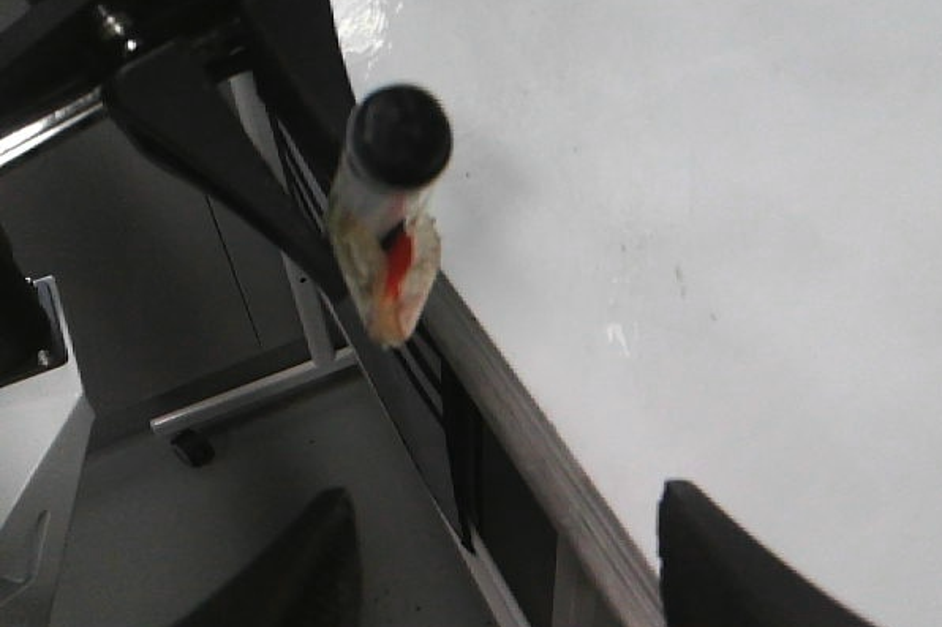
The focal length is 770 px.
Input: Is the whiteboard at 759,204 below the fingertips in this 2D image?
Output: No
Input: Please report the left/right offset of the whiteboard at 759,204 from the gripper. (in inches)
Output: 3.3 in right
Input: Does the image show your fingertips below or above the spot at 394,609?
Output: Above
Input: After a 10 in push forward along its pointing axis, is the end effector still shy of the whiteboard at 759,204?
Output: No
